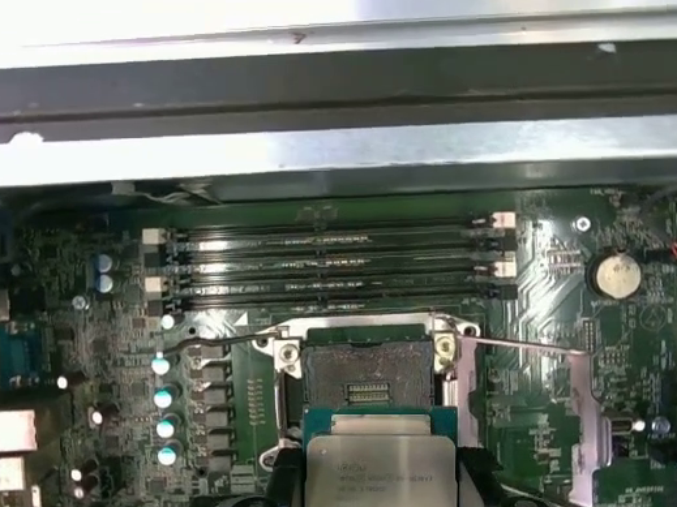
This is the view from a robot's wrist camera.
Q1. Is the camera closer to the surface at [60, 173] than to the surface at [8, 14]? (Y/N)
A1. Y

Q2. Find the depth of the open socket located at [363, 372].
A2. 0.233 meters

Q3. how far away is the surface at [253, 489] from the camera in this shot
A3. 0.238 meters

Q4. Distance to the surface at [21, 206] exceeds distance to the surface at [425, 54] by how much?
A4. 0.103 meters

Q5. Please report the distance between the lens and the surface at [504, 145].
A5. 0.084 meters

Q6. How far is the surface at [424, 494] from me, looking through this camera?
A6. 0.145 meters

